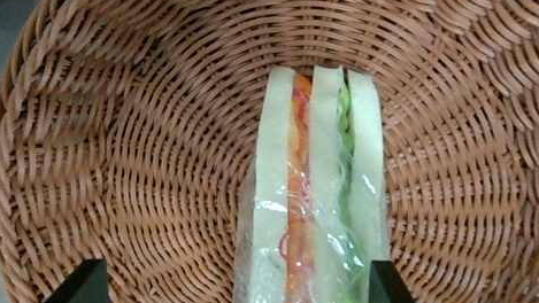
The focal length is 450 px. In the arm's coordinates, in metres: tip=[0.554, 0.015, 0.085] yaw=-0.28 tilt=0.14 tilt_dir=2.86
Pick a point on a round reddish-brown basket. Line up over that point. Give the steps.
Round reddish-brown basket: pixel (500, 61)
Going straight down, the gripper lands at: (242, 266)
Gap right in the image ~ 0.106 m
Gap up in the image ~ 0.072 m
Image right, in the arm's axes = (cos(yaw), sin(yaw)) = (cos(-0.28), sin(-0.28)) = (0.961, -0.276)
Image up, in the arm's axes = (-sin(yaw), cos(yaw)) = (0.276, 0.961)
Move = gap right * image right + gap up * image up = 0.106 * (0.961, -0.276) + 0.072 * (0.276, 0.961) = (0.122, 0.040) m
Target = tip + move = (0.554, 0.015) + (0.122, 0.040) = (0.676, 0.055) m
Distance to move = sqrt(0.122**2 + 0.040**2) = 0.128 m
Lined up before the move (within 0.02 m)? 0.128 >= 0.02, so no
